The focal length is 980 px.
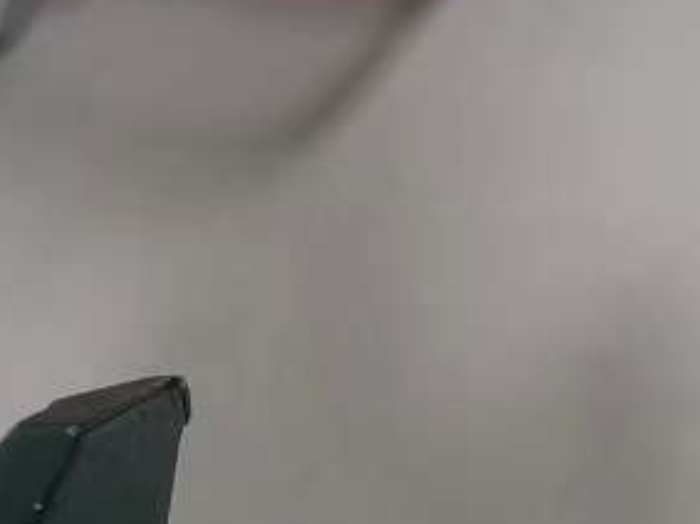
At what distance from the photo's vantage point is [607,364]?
15.9cm

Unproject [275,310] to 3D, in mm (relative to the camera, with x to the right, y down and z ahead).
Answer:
(-13, 9, 178)

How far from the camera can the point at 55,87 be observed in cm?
21.3

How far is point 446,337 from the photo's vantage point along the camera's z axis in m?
0.17

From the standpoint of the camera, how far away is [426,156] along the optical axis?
18.9 cm

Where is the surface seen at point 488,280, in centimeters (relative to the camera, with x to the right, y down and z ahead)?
(2.5, 0.3, 17.2)

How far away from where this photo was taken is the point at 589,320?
16.4cm

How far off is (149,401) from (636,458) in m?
0.09

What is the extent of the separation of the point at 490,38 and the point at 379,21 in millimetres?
24

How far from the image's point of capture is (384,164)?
190 mm

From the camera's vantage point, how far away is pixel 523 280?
0.559 feet

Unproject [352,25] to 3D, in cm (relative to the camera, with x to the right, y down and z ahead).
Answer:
(0.1, -4.9, 20.7)

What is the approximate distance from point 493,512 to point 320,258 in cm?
5.9

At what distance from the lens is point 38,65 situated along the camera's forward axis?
0.22 m

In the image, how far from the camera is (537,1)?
0.662 feet

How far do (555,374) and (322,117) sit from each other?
0.237ft

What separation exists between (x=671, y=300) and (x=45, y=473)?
0.392 ft
